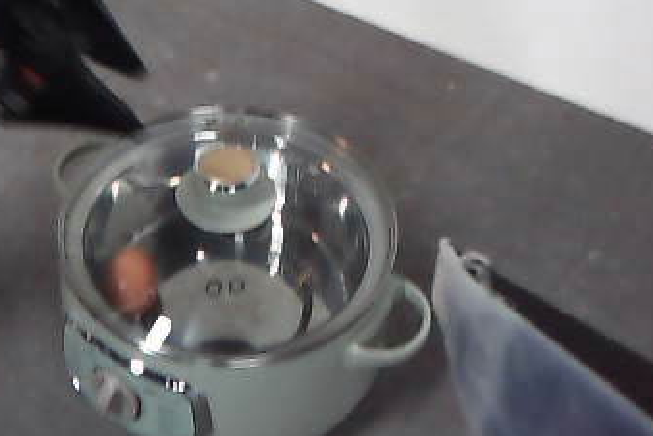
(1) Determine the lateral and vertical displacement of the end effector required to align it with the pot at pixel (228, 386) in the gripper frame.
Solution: The gripper should go 1.6 centimetres to the right and 28.6 centimetres down.
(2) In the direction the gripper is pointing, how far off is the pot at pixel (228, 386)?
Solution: The pot at pixel (228, 386): 32.1 centimetres.
